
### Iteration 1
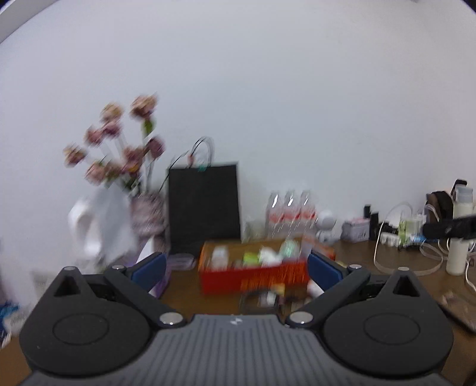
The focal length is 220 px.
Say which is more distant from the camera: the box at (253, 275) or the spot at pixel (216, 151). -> The spot at pixel (216, 151).
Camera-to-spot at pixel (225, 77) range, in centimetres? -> About 83 centimeters.
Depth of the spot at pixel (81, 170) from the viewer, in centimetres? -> About 83 centimeters.

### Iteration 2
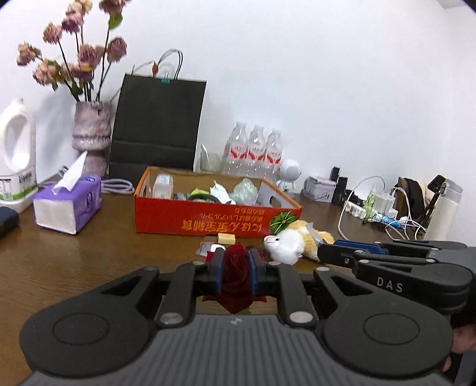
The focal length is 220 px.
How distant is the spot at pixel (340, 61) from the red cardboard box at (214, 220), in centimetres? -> About 81 centimeters.
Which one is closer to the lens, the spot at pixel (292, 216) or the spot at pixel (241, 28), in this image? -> The spot at pixel (292, 216).
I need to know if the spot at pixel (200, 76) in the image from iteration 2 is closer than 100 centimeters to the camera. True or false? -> True.
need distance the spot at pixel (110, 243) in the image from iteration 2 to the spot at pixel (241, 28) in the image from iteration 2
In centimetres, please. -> About 75 centimeters.
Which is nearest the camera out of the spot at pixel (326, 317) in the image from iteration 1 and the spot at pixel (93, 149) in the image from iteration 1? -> The spot at pixel (326, 317) in the image from iteration 1.
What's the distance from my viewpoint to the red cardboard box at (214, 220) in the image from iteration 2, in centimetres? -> About 40 centimeters.
